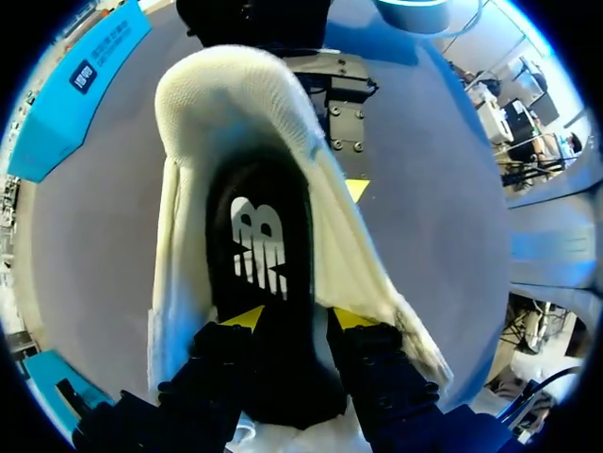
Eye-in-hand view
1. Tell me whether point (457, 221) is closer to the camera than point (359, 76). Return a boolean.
false
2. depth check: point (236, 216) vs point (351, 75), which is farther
point (236, 216)
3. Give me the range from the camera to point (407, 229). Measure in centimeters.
15.7 cm
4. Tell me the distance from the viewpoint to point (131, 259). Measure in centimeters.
13.8 cm
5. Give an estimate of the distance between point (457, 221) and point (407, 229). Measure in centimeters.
7.3 cm
